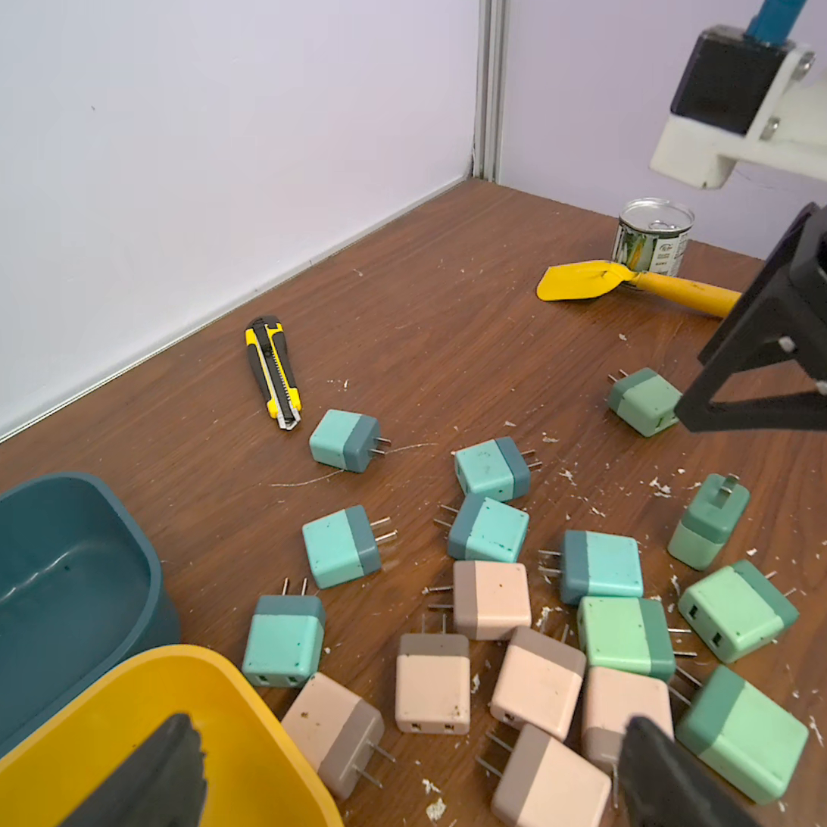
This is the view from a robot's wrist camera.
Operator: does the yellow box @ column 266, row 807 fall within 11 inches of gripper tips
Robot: yes
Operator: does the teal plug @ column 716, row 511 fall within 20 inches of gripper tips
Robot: yes
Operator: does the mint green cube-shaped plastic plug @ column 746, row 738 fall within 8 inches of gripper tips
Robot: no
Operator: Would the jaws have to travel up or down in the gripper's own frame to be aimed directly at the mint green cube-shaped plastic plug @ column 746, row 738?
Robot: down
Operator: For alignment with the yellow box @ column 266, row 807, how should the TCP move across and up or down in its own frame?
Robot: left 2.7 inches, down 7.4 inches
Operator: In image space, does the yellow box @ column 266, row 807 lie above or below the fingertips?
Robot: below
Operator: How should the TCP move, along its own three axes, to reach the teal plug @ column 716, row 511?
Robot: right 7.7 inches, down 3.7 inches, forward 7.9 inches
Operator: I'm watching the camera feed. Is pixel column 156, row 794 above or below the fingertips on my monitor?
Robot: below
